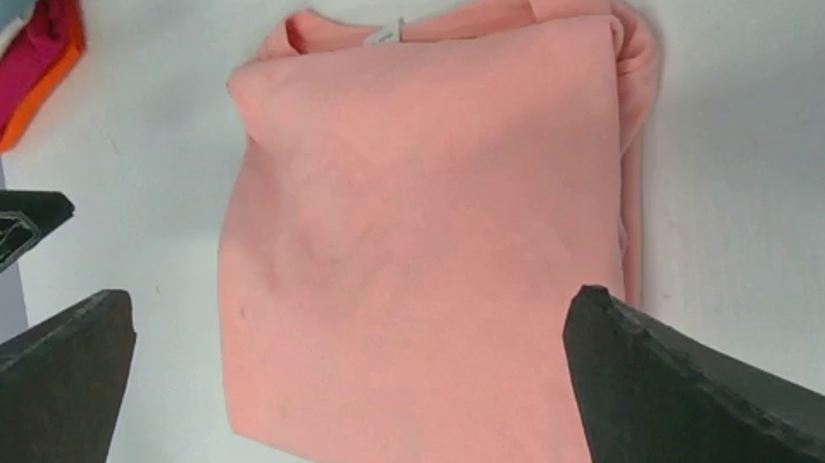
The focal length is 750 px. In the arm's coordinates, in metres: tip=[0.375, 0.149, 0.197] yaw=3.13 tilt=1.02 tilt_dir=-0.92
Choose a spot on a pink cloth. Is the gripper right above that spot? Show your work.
Pink cloth: at (433, 207)
Where the gripper would land: (694, 195)
Offset right in the picture ≈ -0.099 m
Offset up in the picture ≈ -0.011 m
Picture right, in the arm's axes = (cos(yaw), sin(yaw)) = (cos(3.13), sin(3.13)) = (-1.000, 0.012)
Picture up, in the arm's axes = (-sin(yaw), cos(yaw)) = (-0.012, -1.000)
Move = offset right · picture right + offset up · picture up = -0.099 · (-1.000, 0.012) + (-0.011) · (-0.012, -1.000) = (0.099, 0.010) m
Target = tip + move = (0.375, 0.149) + (0.099, 0.010) = (0.474, 0.159) m
Length of the move = √(0.099² + 0.010²) = 0.100 m
Lined up (within 0.02 m)? 0.100 ≥ 0.02, so no
